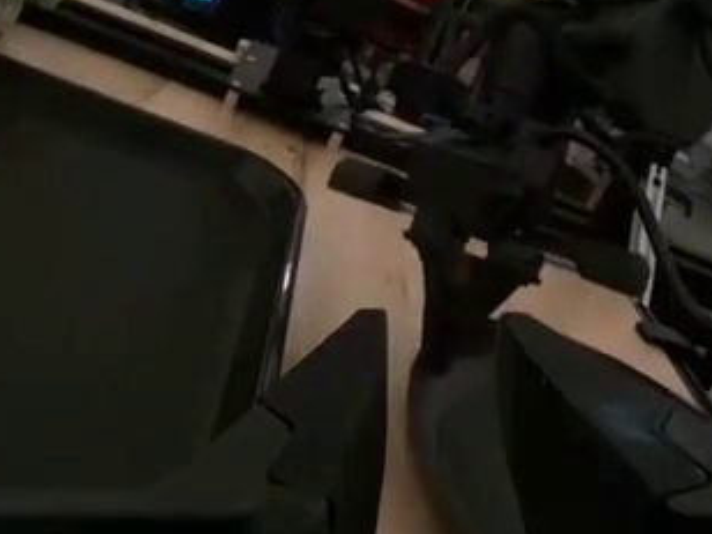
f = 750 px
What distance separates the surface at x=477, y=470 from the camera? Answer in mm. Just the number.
382
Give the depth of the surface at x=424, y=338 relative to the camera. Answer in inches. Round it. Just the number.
17
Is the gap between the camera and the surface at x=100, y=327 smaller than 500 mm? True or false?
true
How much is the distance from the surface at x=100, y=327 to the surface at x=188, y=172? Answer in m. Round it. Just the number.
0.21
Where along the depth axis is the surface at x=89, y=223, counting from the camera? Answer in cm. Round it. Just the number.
43
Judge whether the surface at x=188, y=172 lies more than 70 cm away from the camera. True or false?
false
